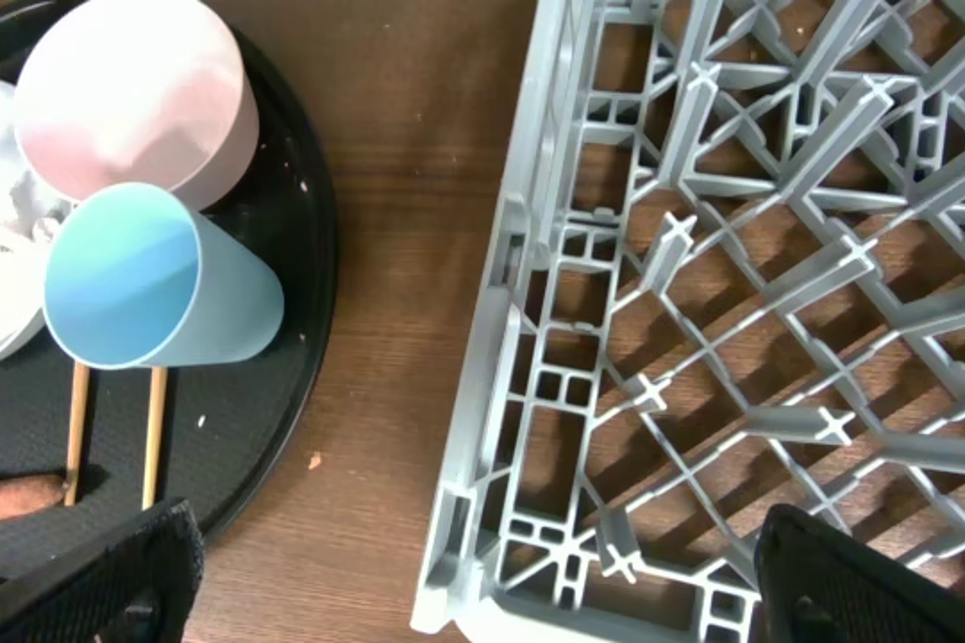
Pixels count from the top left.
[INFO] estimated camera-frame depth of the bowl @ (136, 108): 13.1in
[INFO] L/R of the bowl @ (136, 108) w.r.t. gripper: left
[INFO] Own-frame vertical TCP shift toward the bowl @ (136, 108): up
